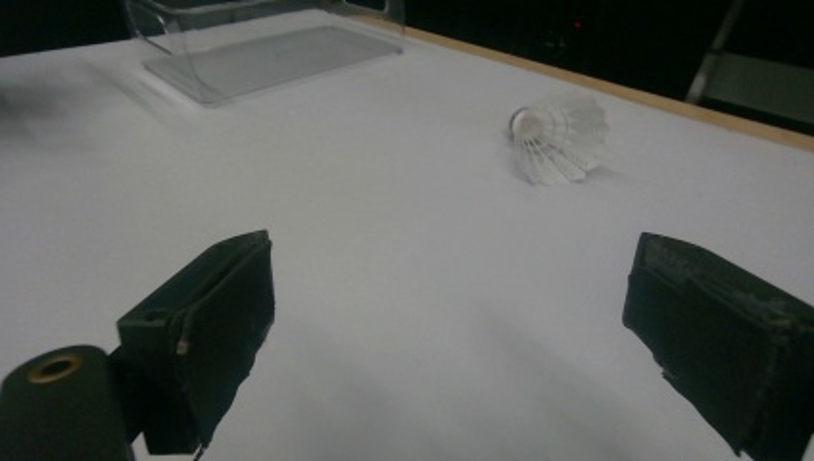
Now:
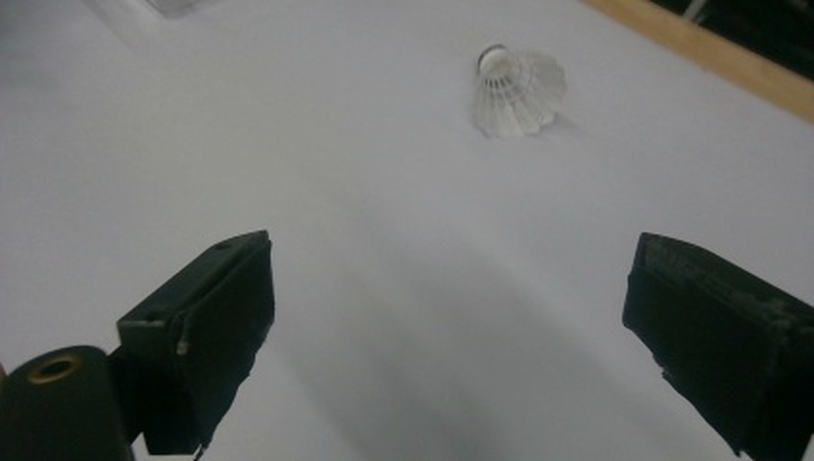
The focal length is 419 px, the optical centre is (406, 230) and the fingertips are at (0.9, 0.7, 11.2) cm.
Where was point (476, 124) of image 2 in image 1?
[518, 174]
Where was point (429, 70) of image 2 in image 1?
[461, 136]
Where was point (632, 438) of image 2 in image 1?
out of view
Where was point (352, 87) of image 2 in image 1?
[387, 150]
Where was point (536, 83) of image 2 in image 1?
[573, 134]
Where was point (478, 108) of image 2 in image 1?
[518, 162]
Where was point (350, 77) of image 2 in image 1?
[384, 143]
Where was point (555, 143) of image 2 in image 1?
[602, 188]
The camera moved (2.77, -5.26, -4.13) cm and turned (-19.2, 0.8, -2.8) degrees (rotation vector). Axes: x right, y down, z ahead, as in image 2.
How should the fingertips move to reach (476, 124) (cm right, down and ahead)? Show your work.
Match in image 1: (518, 174)
Lens distortion: small
Corrected for the turn = (518, 174) rotated by (19.2, -0.8, 2.8) degrees = (530, 25)
Shift in y = 25 - 124 = -99 px
Pixels from centre = 25 - 230 = -205 px
Depth = (focal length * move down - pixels from centre * move ahead) / shift = (419 * (-5.26) - (-205) * (-4.13)) / (-99) = (-2203.94 - 846.65) / (-99) = -3050.59 / (-99) = 30.8 cm
Right of the camera = (x - centre x) * depth / focal length = (476 - 406) * 30.8 / 419 = 5.1 cm
Down from the camera = (y - centre y) * depth / focal length = (124 - 230) * 30.8 / 419 = -7.8 cm
Offset = (right, down, depth) - fingertips = (5.1, -7.8, 30.8) - (0.9, 0.7, 11.2) = (4.2, -8.5, 19.6) cm
Would closing now pinch that exact spot? no
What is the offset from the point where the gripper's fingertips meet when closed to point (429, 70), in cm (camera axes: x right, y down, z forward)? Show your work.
Match in image 1: (461, 136)
Lens distortion: small
Corrected for the turn = (461, 136) rotated by (19.2, -0.8, 2.8) degrees = (472, -26)
Shift in y = -26 - 70 = -96 px
Pixels from centre = -26 - 230 = -256 px
Depth = (focal length * move down - pixels from centre * move ahead) / shift = (419 * (-5.26) - (-256) * (-4.13)) / (-96) = (-2203.94 - 1057.28) / (-96) = -3261.22 / (-96) = 34.0 cm
Right of the camera = (x - centre x) * depth / focal length = (429 - 406) * 34.0 / 419 = 1.9 cm
Down from the camera = (y - centre y) * depth / focal length = (70 - 230) * 34.0 / 419 = -13.0 cm
Offset = (right, down, depth) - fingertips = (1.9, -13.0, 34.0) - (0.9, 0.7, 11.2) = (1.0, -13.7, 22.8) cm
Would closing now pinch that exact spot? no
